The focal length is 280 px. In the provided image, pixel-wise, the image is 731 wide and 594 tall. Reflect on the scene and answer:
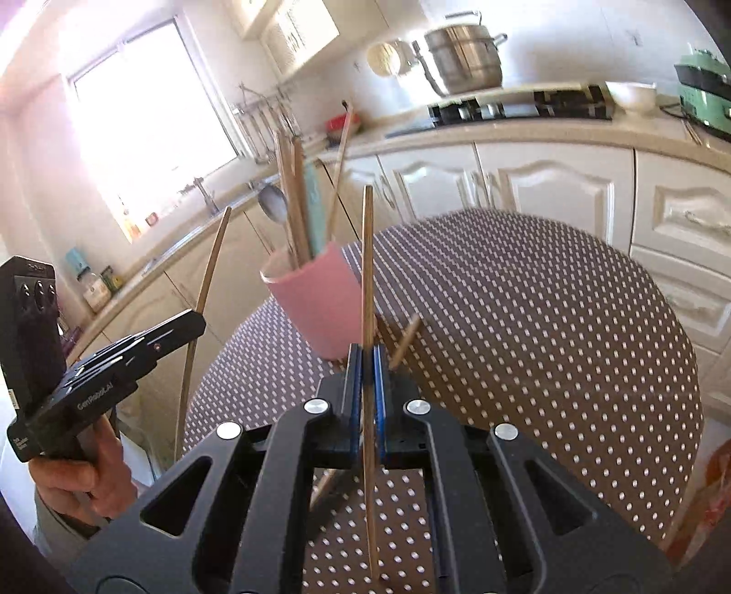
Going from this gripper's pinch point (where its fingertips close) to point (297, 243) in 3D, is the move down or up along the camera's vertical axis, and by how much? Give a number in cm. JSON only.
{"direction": "up", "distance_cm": 7.6}

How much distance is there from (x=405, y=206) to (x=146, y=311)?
3.730 ft

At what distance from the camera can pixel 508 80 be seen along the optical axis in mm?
813

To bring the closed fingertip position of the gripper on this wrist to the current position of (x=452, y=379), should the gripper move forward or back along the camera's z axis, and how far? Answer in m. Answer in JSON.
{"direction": "forward", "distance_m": 0.084}

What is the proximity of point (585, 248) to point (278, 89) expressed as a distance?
189.6 cm

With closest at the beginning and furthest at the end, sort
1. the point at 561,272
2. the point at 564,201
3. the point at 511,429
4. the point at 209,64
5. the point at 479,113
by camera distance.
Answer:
the point at 511,429 → the point at 561,272 → the point at 564,201 → the point at 479,113 → the point at 209,64

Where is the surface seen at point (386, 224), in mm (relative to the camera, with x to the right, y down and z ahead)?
(80, -243, 1182)

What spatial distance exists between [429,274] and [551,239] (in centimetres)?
16.4

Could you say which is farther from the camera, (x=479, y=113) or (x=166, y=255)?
(x=166, y=255)

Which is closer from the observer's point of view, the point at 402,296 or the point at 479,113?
the point at 402,296

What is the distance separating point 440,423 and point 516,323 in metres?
0.194

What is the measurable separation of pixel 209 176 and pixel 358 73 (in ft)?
3.571

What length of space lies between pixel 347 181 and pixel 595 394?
47.07 inches

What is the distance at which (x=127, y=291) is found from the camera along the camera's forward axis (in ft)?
2.755

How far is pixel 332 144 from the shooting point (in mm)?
1497

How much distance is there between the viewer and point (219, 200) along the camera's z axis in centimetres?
147.3

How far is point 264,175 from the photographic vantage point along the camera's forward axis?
1596 millimetres

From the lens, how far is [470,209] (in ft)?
1.384

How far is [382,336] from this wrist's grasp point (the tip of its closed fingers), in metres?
0.159

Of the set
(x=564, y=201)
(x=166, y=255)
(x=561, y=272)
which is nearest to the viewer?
(x=561, y=272)

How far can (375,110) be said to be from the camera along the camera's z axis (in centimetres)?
150.7

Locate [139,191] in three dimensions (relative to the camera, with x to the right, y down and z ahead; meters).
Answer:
(-1.371, -0.538, 1.210)

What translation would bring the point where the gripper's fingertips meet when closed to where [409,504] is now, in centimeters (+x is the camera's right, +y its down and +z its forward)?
(2.7, 11.3, 1.5)

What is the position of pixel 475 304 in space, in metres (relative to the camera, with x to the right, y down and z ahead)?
(0.108, 0.023, 0.267)

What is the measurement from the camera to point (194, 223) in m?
1.395

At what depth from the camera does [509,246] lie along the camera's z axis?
1.043 feet

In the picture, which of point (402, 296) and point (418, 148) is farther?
point (418, 148)
